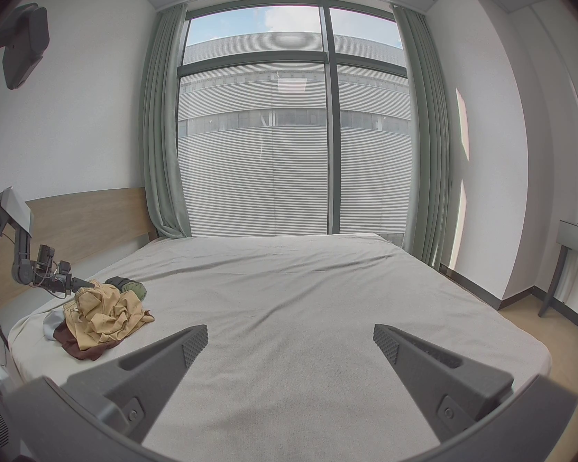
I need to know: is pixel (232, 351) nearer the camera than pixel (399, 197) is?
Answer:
yes
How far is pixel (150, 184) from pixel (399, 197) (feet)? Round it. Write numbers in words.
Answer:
seven feet
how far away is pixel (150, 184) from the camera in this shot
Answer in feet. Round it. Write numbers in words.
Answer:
four feet
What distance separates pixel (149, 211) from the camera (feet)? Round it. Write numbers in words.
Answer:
four feet
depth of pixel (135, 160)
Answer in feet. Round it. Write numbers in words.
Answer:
four feet
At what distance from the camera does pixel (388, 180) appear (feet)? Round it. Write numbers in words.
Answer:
five feet
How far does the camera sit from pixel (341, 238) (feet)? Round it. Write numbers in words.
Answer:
four feet
